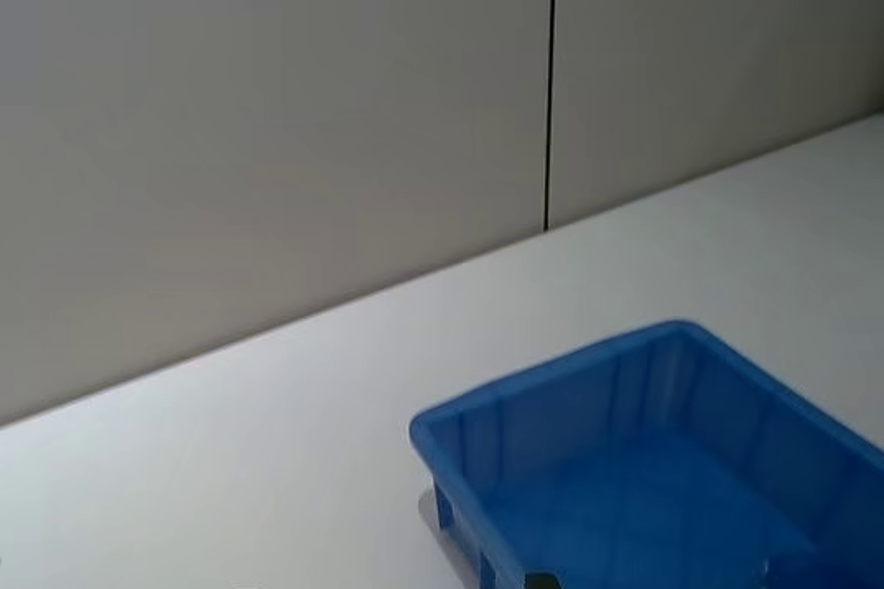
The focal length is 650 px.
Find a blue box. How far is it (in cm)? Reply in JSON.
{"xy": [637, 468], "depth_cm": 37.1}
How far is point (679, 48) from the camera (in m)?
0.562
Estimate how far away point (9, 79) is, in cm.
38.9
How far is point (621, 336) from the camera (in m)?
0.357
